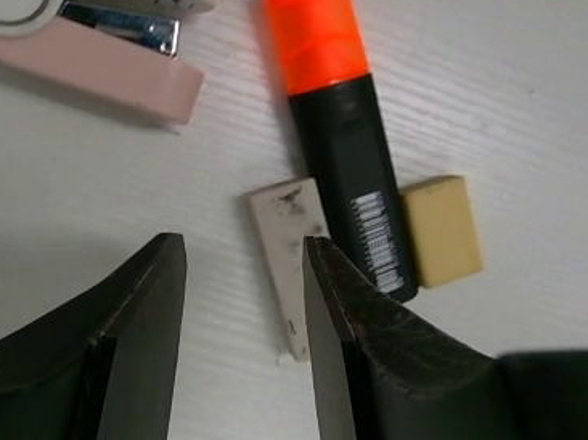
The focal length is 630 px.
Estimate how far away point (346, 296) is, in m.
0.102
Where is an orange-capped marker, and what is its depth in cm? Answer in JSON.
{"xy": [339, 132], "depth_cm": 18.8}
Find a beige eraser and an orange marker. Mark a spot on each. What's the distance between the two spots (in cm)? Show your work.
Beige eraser: at (445, 230), depth ≈ 20.0 cm
Orange marker: at (314, 31), depth ≈ 18.4 cm
Offset across the image ≈ 7.3 cm
Depth offset = 20.0 − 18.4 = 1.6 cm
Total distance = √(offset across the image² + depth offset²) = √(7.3² + 1.6²) = 7.5 cm
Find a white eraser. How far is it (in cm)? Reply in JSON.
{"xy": [286, 251], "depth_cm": 18.8}
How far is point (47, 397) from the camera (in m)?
0.060
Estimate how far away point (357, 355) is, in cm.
7.7
